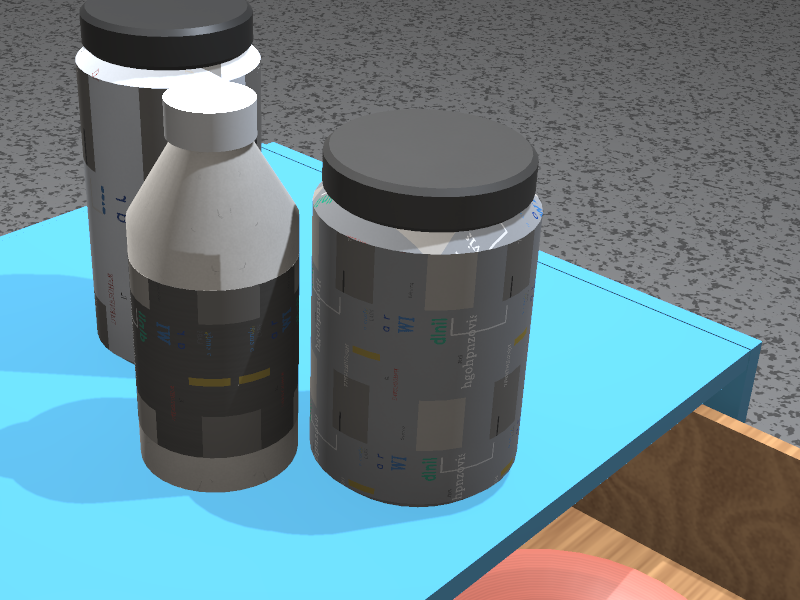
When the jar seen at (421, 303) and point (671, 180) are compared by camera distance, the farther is point (671, 180).
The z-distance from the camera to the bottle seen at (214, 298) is 42 cm.
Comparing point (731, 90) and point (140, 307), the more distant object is point (731, 90).
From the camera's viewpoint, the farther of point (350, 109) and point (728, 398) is point (350, 109).
